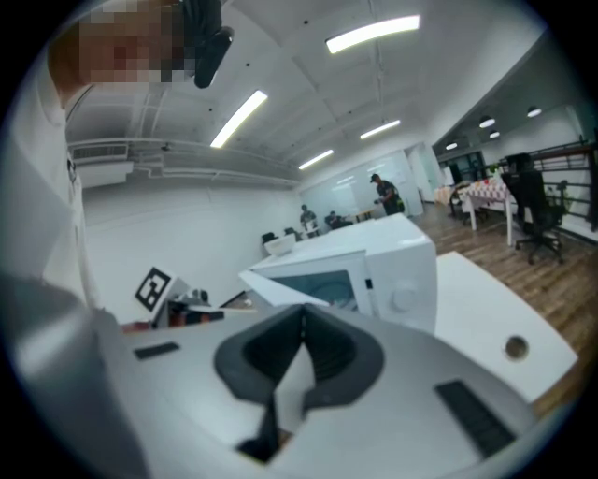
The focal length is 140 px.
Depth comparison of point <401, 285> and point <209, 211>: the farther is point <209, 211>.
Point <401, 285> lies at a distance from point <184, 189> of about 3.76 meters.
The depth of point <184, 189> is 2.49 meters.
